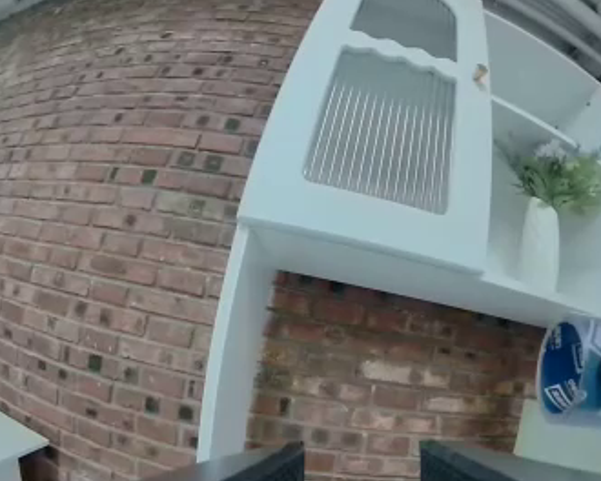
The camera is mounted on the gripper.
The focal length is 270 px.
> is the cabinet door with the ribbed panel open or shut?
shut
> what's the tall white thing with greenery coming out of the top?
It's a white vase holding a leafy green plant.
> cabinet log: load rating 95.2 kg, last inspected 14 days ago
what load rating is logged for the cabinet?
The cabinet's logged load rating is 95.2 kg.
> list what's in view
white cabinet, brick wall, vase with plant, blue roll, gripper fingers
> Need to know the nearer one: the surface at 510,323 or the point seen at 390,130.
point seen at 390,130
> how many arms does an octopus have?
eight
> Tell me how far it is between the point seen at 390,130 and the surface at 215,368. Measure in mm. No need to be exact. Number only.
363
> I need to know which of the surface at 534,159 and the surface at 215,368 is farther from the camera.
surface at 534,159
